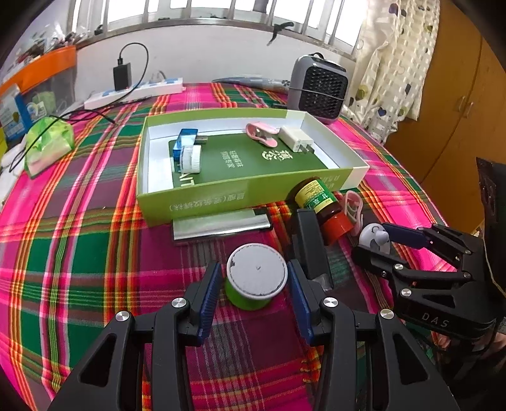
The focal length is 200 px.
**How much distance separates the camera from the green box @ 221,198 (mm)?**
approx. 145 millimetres

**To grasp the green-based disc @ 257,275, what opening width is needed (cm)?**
approx. 3.3 centimetres

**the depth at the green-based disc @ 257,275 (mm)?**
approx. 101 millimetres

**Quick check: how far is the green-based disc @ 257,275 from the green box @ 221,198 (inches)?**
approx. 2.7 inches

